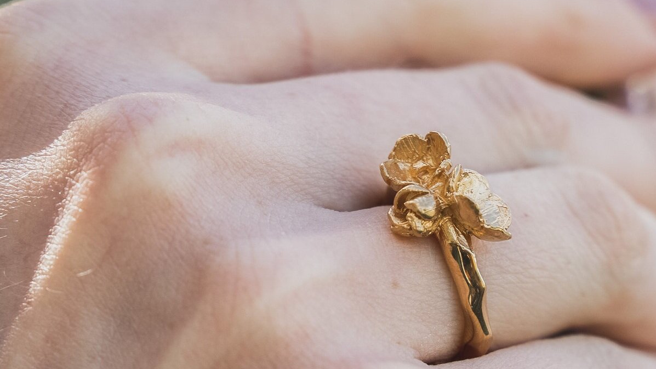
From the viewpoint of this photo, the gold flower ring near (448, 219) is 15.0 cm away.
The straight-line distance between point (237, 15) and the gold flower ring near (448, 219) is 4.1 cm.
The estimated depth of point (134, 219) from the camera is 14.5 cm.
Measured point to point, point (384, 20) and point (134, 219) are 5.1 cm apart.
